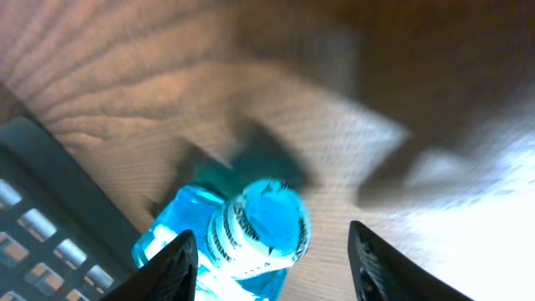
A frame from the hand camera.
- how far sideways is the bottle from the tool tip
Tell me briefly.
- About 4 millimetres to the left.
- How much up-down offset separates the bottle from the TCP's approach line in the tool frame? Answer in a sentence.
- That's 8 millimetres up, gripper frame.
